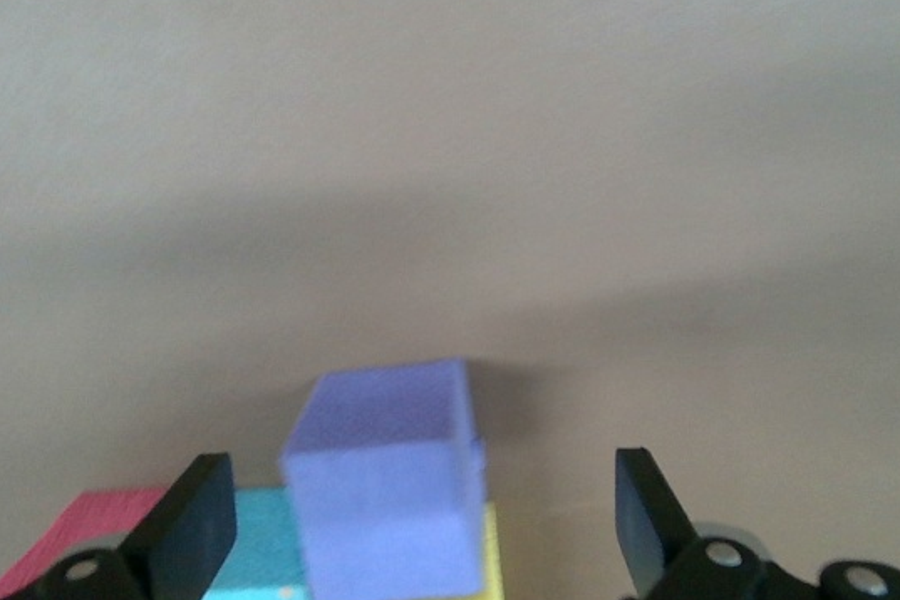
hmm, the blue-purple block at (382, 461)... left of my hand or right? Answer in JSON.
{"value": "left"}
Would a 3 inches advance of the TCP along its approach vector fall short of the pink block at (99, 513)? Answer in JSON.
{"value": true}
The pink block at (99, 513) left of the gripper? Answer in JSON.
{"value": true}
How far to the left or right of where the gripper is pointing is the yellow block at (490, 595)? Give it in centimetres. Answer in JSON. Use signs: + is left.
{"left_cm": -1.8}
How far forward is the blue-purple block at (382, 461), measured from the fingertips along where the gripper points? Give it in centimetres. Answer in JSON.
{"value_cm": 3.9}
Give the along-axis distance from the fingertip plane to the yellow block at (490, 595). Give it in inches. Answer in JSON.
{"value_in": 2.1}
